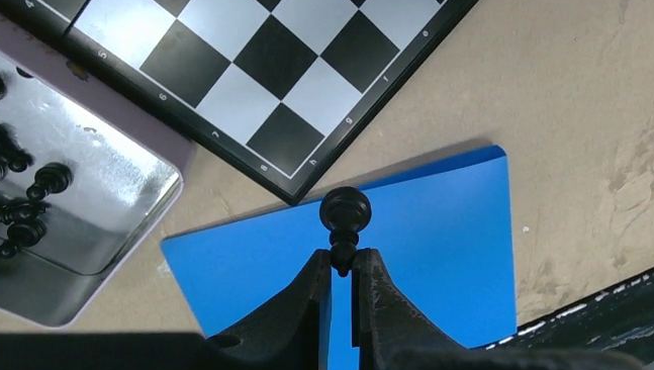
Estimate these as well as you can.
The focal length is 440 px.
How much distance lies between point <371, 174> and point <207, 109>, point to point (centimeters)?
approx 10.7 cm
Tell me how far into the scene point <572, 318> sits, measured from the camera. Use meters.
0.360 m or so.
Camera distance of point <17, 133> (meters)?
Somewhere near 0.242 m.
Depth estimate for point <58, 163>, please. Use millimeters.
Roughly 251 mm from the viewpoint.
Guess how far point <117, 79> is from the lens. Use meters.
That's 0.224 m.
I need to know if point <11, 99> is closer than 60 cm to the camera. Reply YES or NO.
YES
